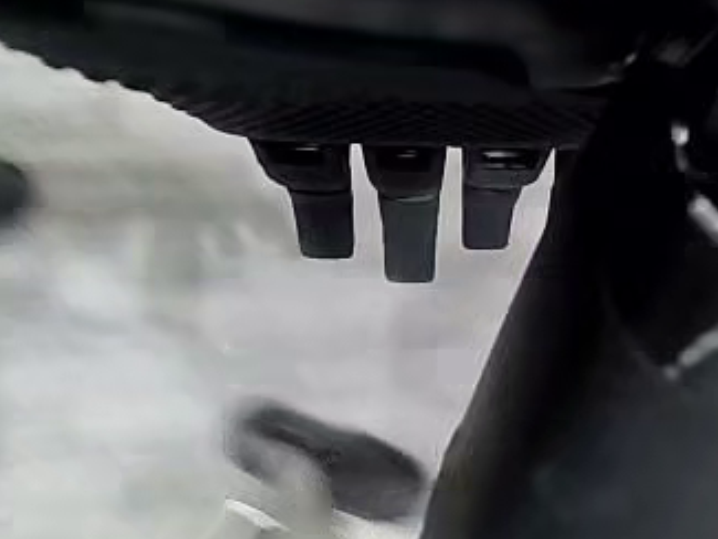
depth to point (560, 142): 0.09 meters
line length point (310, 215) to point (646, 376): 0.13 meters
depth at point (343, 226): 0.18 meters
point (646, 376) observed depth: 0.05 meters
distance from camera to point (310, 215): 0.17 meters
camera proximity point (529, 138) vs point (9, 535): Point (529, 138)
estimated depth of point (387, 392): 0.56 meters
